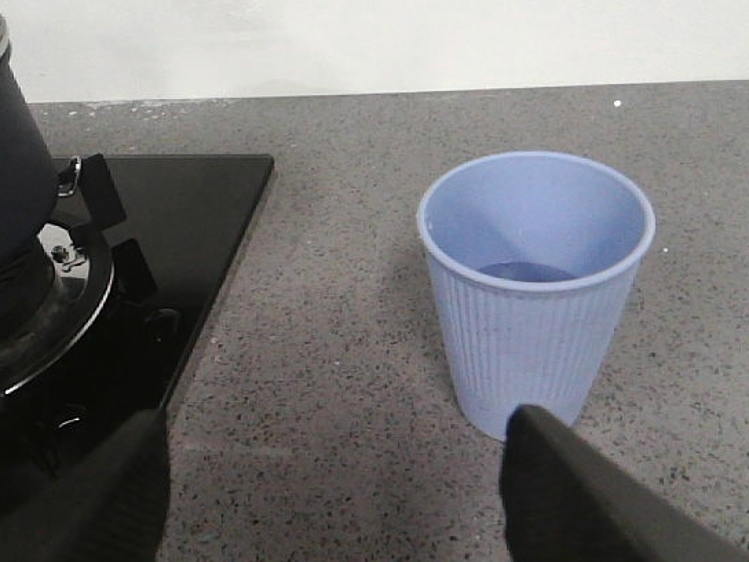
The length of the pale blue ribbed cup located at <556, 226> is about 4.4 in.
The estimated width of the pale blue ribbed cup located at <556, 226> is 2.8 in.
